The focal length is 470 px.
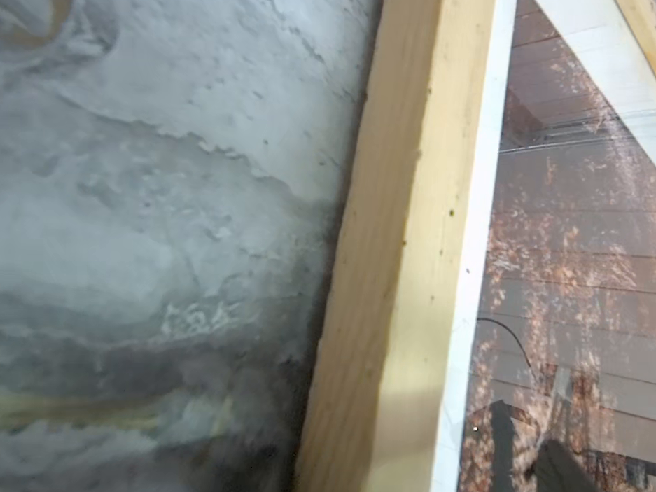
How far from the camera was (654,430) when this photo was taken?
0.24 m

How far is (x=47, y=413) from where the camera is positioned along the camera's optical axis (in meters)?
0.08

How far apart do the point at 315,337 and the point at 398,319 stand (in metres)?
0.02

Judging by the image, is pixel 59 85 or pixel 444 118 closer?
pixel 59 85

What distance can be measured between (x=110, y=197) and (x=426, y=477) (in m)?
0.08

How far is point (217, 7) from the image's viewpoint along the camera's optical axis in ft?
0.31

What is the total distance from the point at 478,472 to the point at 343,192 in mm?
87

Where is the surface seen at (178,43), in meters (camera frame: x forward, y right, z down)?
(0.090, -0.027, -0.035)

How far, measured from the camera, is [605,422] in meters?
0.20

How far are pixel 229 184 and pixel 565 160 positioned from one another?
13.6 cm

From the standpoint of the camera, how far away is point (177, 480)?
95 mm

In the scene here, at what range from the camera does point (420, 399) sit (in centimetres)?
9.9

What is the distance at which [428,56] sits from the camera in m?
0.10

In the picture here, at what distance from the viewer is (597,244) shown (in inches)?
7.64

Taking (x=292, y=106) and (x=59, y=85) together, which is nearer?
(x=59, y=85)

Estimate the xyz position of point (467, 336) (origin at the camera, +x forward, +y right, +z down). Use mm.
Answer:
(134, 41, 24)

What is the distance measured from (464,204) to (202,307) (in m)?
0.06

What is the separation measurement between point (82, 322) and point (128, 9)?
49mm

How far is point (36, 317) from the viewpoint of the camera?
0.08 metres

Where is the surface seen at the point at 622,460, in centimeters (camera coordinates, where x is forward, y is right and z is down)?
(21.0, 13.9, 9.5)

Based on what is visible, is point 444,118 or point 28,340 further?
point 444,118
